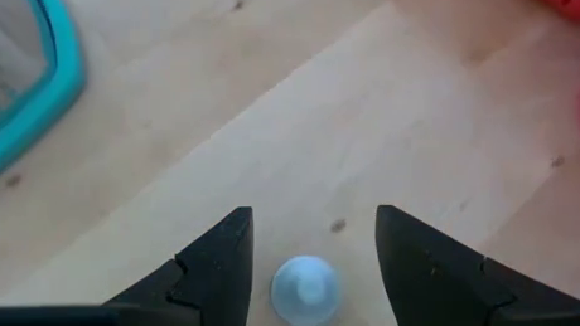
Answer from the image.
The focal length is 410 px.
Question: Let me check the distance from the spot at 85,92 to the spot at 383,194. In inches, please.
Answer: around 4.7 in

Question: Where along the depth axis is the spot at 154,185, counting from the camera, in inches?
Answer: around 5.6 in

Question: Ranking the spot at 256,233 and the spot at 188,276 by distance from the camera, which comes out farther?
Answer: the spot at 256,233

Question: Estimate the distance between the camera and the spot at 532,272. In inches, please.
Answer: around 5.5 in

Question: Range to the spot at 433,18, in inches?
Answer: around 6.8 in

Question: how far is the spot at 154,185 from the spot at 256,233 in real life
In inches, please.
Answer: around 1.6 in

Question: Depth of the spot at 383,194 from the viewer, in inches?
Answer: around 5.8 in

